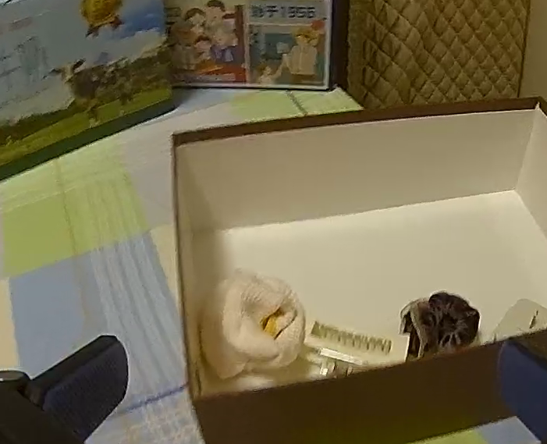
> For this image, is the camera closer to the spot at <440, 58> or not, when compared with the spot at <232, 168>?
No.
> Distance of the spot at <92, 286> from the lens? Give it in cm. Number only.
50.1
> Relative to the spot at <196, 293>, how far back does the spot at <472, 189> sit? Give it in cm. Number only.
10.1
> Give me the range from the camera to the spot at <74, 257>. Give it in cm. Number only.
52.8
> Q: distance between the spot at <232, 168> and the spot at <196, 293>? Give it in cm. Number only.
11.2
> Quick one: depth of the spot at <8, 391>? Give it in cm. Number only.
8.9
> Distance of the spot at <8, 391> relative to the spot at <74, 257>? Give it in cm. Number only.
46.1
> Distance between the spot at <92, 286> and the spot at <472, 189> please
Give it in cm. Number only.
37.7
